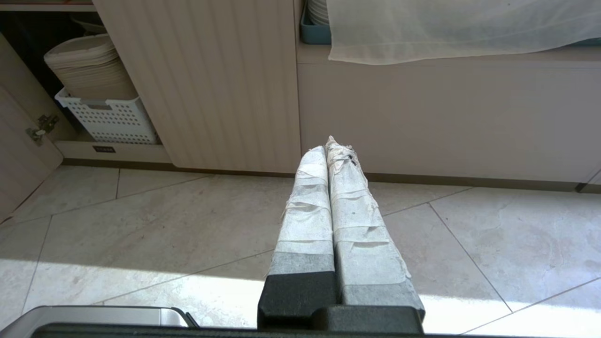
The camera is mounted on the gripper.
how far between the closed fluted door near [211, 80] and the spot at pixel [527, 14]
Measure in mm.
~670 millimeters

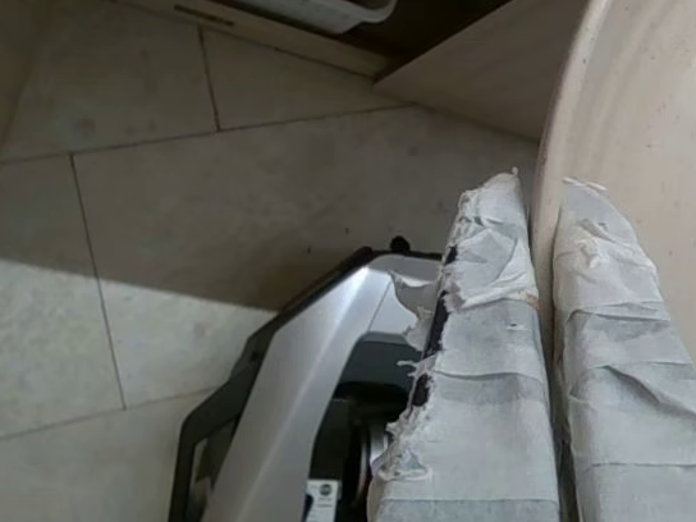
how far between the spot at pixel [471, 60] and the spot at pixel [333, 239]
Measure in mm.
~365 millimeters

